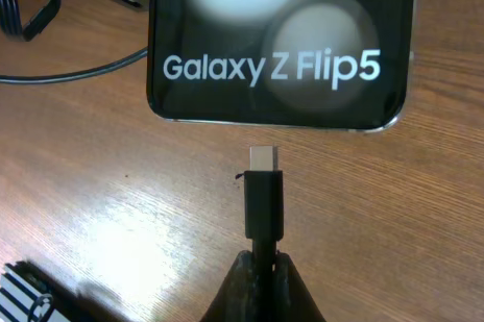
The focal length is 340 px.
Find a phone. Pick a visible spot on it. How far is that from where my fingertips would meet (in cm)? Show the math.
Where the fingertips would meet: at (268, 269), depth ≈ 9.5 cm
Phone: at (280, 31), depth ≈ 8.5 cm
Ahead = object depth - fingertip depth = 8.5 - 9.5 = -1.0 cm
Right of the fingertips ≈ 0.3 cm
Down from the fingertips ≈ -6.3 cm
Total distance = √(ahead² + right² + down²) = √((-1.0)² + 0.3² + (-6.3)²) = 6.4 cm
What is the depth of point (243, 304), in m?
0.064
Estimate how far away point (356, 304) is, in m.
0.271
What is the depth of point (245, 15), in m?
0.088
